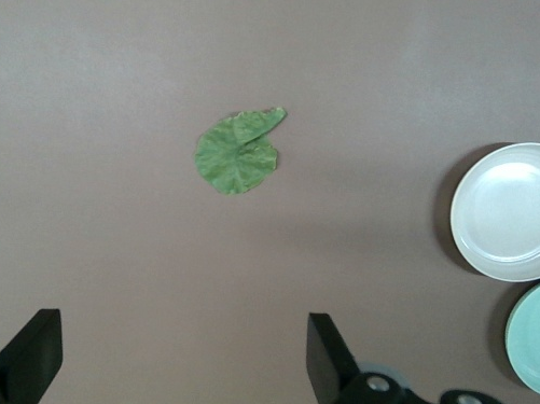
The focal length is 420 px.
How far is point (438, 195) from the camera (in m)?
0.599
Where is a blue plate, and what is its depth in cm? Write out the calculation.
Location: (529, 324)
Edge pixels: (529, 292), (529, 386)
Span in pixels = 386 - 292 = 94 px
Actual span ≈ 14.2 cm
Depth = focal length × actual span / span in pixels = 420 × 14.2 / 94 = 63.4 cm
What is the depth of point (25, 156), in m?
0.608
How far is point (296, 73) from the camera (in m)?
0.582
